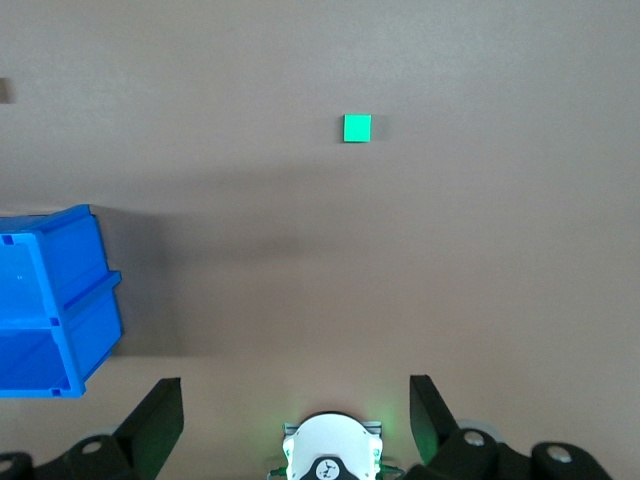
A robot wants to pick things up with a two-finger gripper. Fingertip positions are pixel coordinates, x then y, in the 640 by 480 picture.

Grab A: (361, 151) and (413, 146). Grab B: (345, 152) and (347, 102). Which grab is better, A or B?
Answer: B

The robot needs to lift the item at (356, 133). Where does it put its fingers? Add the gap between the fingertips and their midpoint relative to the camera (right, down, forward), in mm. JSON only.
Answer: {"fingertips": [[338, 128], [376, 127]], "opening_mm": 53, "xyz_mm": [49, -158, 539]}

